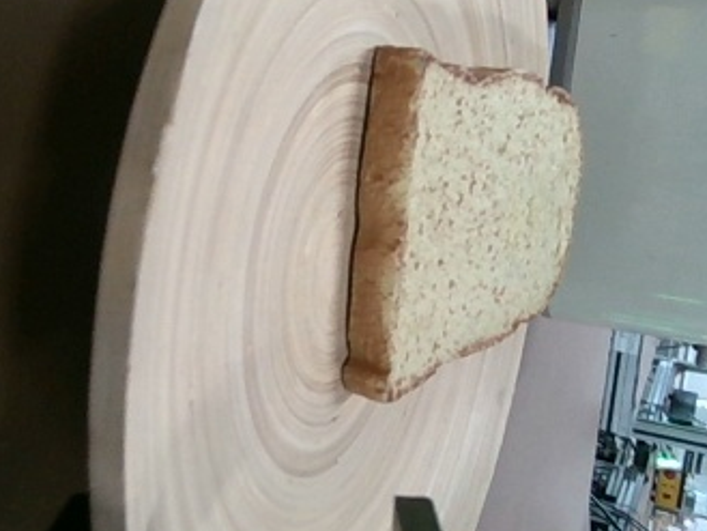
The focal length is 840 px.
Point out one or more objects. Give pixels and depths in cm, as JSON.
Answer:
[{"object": "plate", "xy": [256, 375], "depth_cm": 22.8}]

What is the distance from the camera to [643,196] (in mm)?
533

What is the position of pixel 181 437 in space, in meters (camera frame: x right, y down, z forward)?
(-0.037, 0.037, 0.179)

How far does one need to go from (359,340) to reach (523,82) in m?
0.118

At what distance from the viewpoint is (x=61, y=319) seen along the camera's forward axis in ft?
0.565

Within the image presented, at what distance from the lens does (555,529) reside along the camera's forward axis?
0.971 metres

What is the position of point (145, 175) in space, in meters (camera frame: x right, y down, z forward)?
(-0.032, -0.014, 0.125)

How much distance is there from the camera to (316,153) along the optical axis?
0.241 metres

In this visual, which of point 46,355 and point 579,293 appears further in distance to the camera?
point 579,293

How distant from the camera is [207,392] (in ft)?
0.647

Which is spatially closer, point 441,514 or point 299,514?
point 299,514

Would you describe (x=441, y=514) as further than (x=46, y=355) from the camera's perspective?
Yes

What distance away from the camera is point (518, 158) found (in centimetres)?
32.6

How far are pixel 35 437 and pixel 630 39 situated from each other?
0.460 metres

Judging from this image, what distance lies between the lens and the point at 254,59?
187 mm

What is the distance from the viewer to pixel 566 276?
565 millimetres

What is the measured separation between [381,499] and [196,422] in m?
0.142

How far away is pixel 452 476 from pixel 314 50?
201 millimetres
